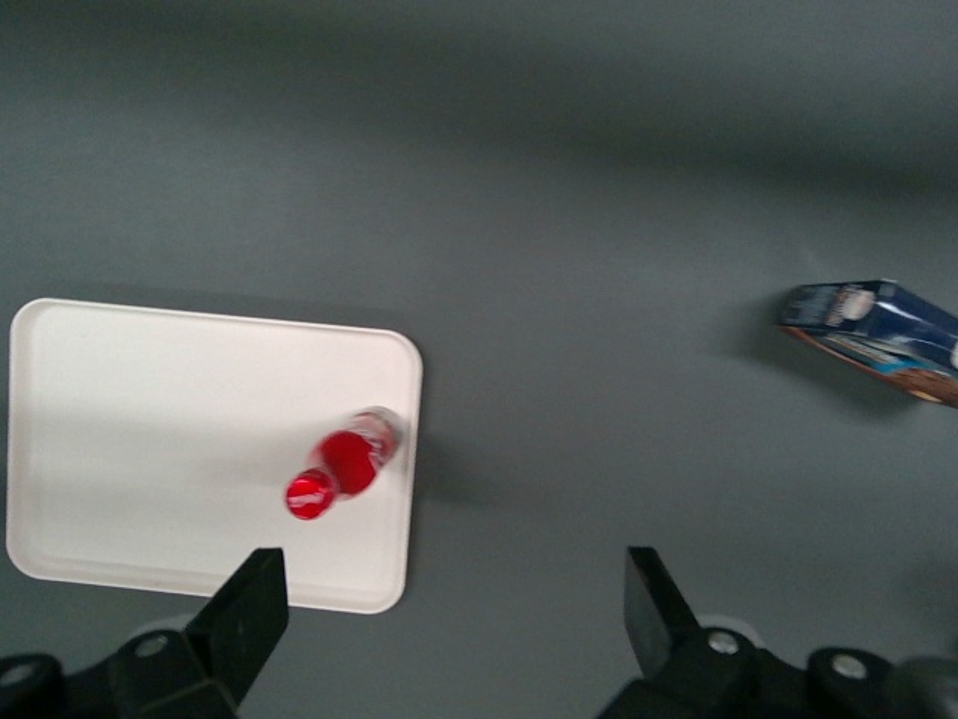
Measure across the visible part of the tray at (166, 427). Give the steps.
Physical size ≈ 27.1 cm
Edges: (195, 594), (221, 316)
Apparent size = √((221 - 195)² + (594 - 316)²) = 279 px
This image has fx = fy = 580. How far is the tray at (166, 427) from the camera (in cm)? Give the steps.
Distance = focal length · physical size / apparent size = 580 · 27.1 / 279 = 56.3 cm
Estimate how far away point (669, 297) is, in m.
0.521
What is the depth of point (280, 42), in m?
0.508
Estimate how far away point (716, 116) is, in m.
0.506
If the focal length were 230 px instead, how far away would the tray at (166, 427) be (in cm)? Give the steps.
Distance = focal length · physical size / apparent size = 230 · 27.1 / 279 = 22.3 cm
